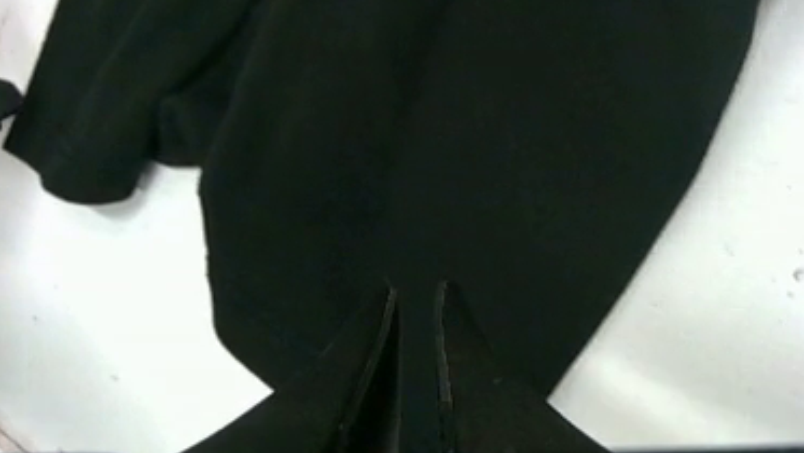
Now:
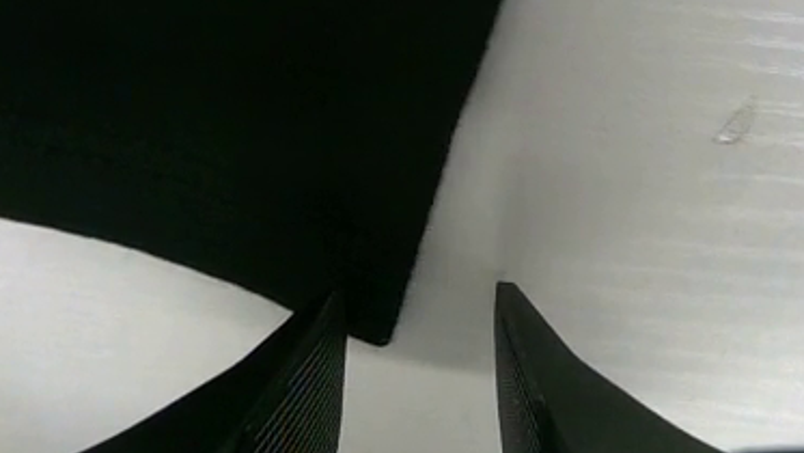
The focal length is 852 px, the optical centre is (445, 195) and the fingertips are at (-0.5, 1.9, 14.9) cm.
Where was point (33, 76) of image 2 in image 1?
[321, 313]
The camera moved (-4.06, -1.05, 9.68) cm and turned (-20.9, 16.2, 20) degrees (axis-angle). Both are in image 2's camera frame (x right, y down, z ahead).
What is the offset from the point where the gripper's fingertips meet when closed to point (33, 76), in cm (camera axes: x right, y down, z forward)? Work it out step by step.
In image 1: (321, 313)
Lens distortion: small, but the point shifts too little to triangulate reliably
Depth: about 15.6 cm
Right of the camera = (x - centre x) * depth / focal length = (33 - 445) * 15.6 / 852 = -7.5 cm
Down from the camera = (y - centre y) * depth / focal length = (76 - 195) * 15.6 / 852 = -2.2 cm
From the fingertips = (right, down, depth) - fingertips = (-7.5, -2.2, 15.6) - (-0.5, 1.9, 14.9) = (-7.0, -4.1, 0.7) cm
Is that point where the fingertips would close? no
